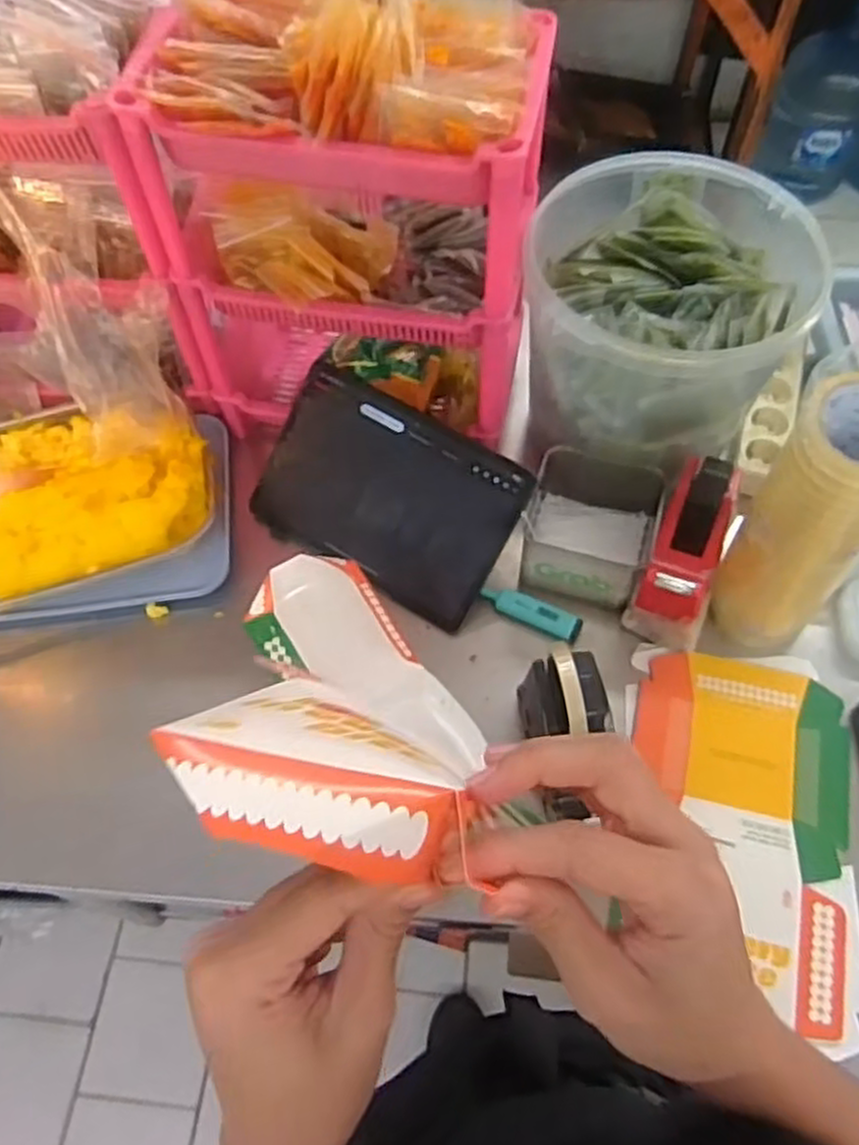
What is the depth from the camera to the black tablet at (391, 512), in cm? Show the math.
Edge pixels: (279, 436), (499, 557)
Actual size across the line of sight ≈ 23.9 cm
Size in pixels = sqrt((499 - 279)^2 + (557 - 436)^2) = 251 px
Focal length ≈ 790 px
Distance from the camera = focal length * actual size / size in pixels = 790 * 23.9 / 251 = 75.2 cm
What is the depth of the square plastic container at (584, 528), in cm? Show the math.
Edge pixels: (606, 458), (572, 600)
Actual size across the line of sight ≈ 13.8 cm
Size in pixels = sqrt((606 - 572)^2 + (600 - 458)^2) = 146 px
Distance from the camera = focal length * actual size / size in pixels = 790 * 13.8 / 146 = 74.7 cm
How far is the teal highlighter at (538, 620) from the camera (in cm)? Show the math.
Edge pixels: (483, 590), (579, 635)
Actual size across the line of sight ≈ 9.9 cm
Size in pixels = sqrt((579 - 483)^2 + (635 - 590)^2) = 106 px
Distance from the camera = focal length * actual size / size in pixels = 790 * 9.9 / 106 = 73.8 cm
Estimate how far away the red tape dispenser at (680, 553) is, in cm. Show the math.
Edge pixels: (721, 459), (654, 644)
Actual size across the line of sight ≈ 17.9 cm
Size in pixels = sqrt((721 - 654)^2 + (644 - 459)^2) = 197 px
Distance from the camera = focal length * actual size / size in pixels = 790 * 17.9 / 197 = 71.8 cm
